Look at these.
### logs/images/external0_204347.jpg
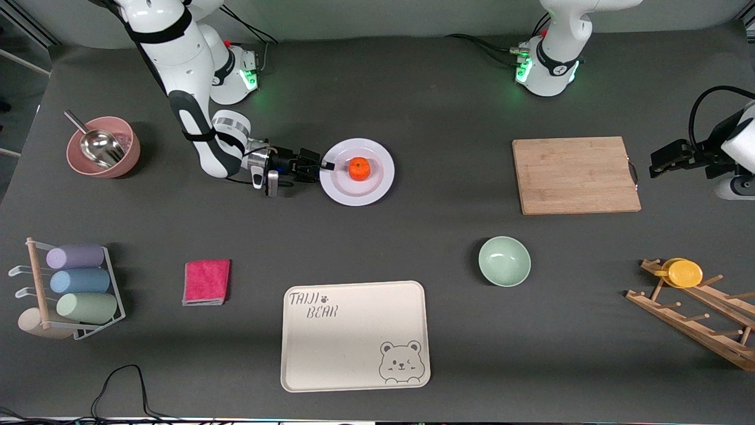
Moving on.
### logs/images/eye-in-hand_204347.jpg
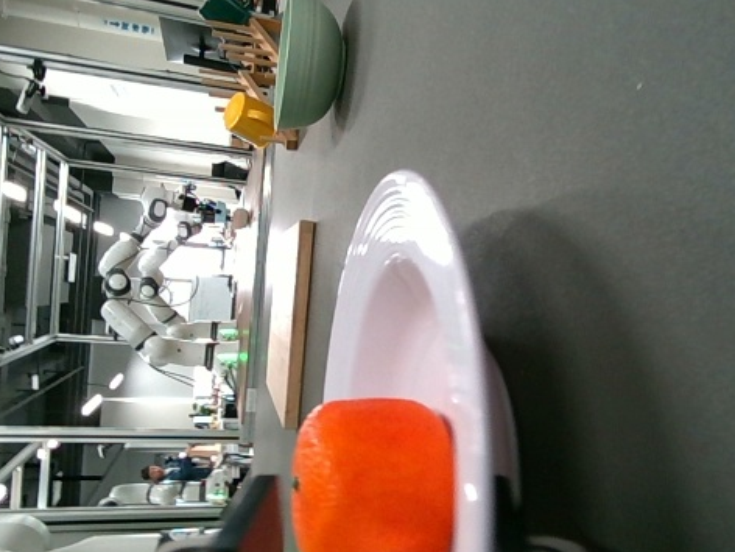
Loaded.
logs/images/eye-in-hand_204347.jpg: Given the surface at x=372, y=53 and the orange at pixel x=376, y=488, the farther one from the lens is the surface at x=372, y=53.
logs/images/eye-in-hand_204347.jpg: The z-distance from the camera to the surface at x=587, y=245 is 0.159 meters.
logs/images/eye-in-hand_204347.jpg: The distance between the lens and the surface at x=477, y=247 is 0.232 meters.
